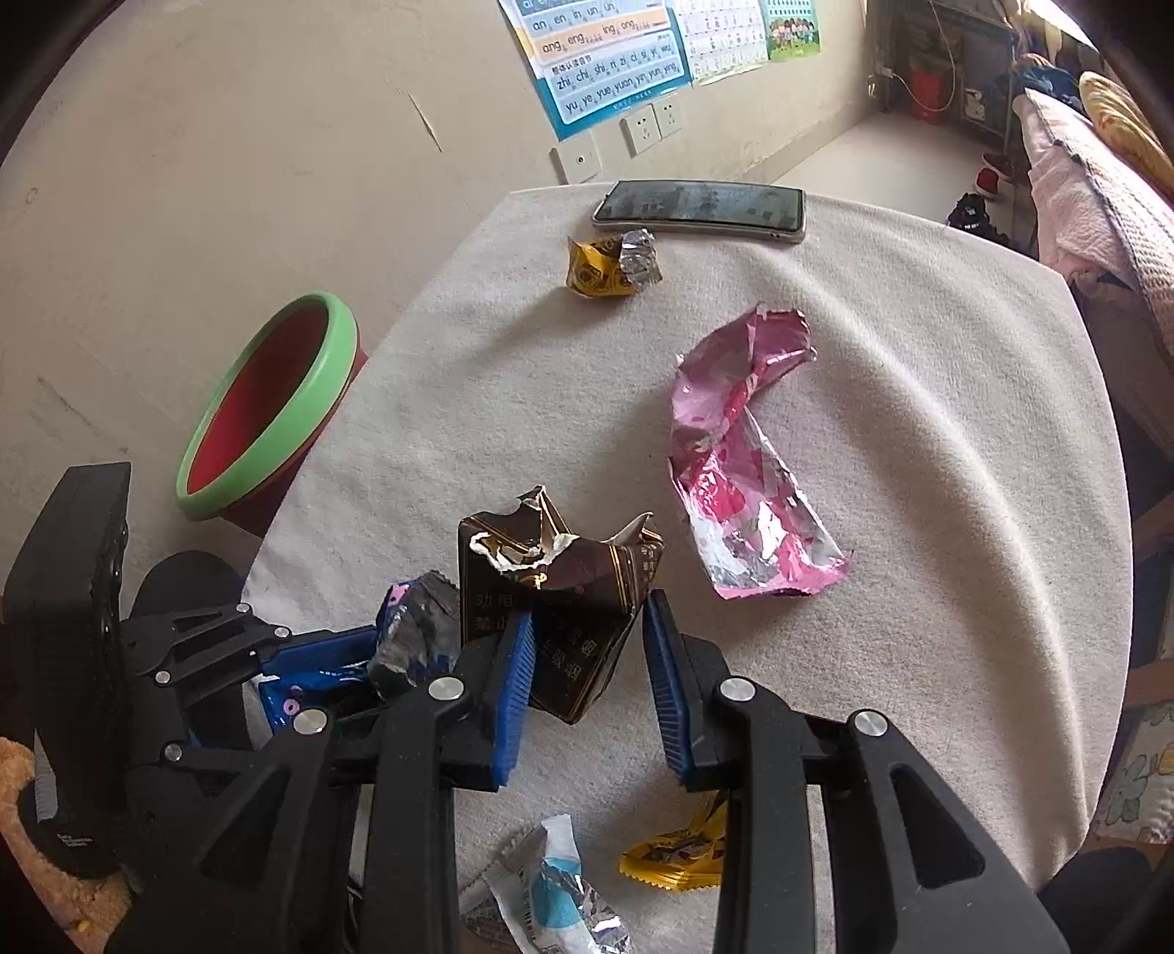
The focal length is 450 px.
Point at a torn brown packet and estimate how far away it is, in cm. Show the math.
Location: (585, 591)
Edges: (459, 553), (630, 627)
Apparent span = sqrt((630 - 459)^2 + (627 - 553)^2) = 186 px
Actual span ≈ 4.6 cm
Depth = focal length * actual span / apparent span = 450 * 4.6 / 186 = 11.1 cm
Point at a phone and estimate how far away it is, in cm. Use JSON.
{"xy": [662, 203], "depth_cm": 29.5}
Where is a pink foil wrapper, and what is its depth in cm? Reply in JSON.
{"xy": [760, 538], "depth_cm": 16.9}
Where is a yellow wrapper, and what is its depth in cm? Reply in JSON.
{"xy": [687, 859], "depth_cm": 11.0}
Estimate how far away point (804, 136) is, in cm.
97.6
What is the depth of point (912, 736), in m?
0.12
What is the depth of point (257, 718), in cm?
20.9
